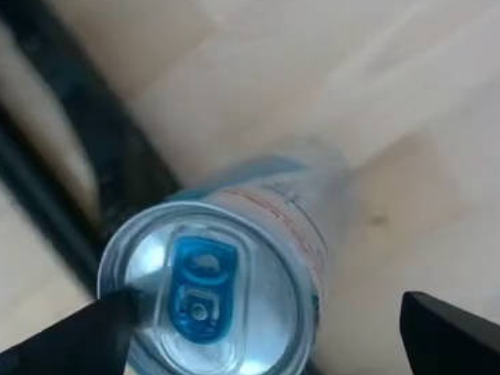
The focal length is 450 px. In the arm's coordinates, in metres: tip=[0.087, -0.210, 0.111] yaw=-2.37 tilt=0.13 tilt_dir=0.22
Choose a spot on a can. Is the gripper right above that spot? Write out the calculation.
Can: at (222, 254)
Spot straight below the gripper: (262, 310)
Error right in the picture ≈ -0.009 m
Error up in the picture ≈ 0.016 m
Picture right, in the arm's axes = (cos(yaw), sin(yaw)) = (cos(-2.37), sin(-2.37)) = (-0.717, -0.697)
Picture up, in the arm's axes = (-sin(yaw), cos(yaw)) = (0.697, -0.717)
Move = error right × picture right + error up × picture up = -0.009 × (-0.717, -0.697) + 0.016 × (0.697, -0.717) = (0.018, -0.005) m
Goal = tip + move = (0.087, -0.210) + (0.018, -0.005) = (0.105, -0.215) m
Distance to move = √(0.018² + (-0.005)²) = 0.019 m
Lined up (within 0.02 m)? 0.019 < 0.02, so yes
